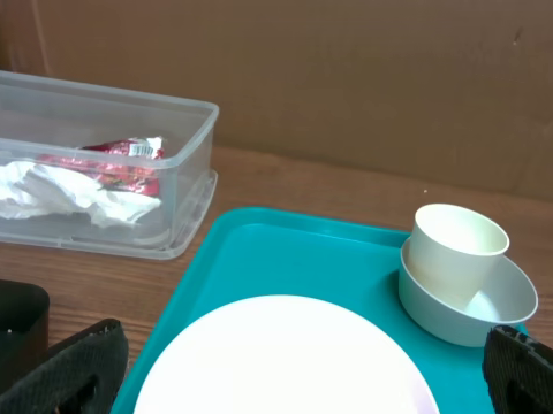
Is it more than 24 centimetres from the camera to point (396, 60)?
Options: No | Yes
Yes
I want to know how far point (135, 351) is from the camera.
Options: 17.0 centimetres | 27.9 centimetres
27.9 centimetres
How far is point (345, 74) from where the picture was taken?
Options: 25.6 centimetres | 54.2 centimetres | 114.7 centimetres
54.2 centimetres
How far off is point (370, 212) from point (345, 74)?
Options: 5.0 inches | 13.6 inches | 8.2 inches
8.2 inches
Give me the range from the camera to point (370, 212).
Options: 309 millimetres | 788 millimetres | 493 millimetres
493 millimetres
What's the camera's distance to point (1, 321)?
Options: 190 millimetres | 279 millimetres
279 millimetres
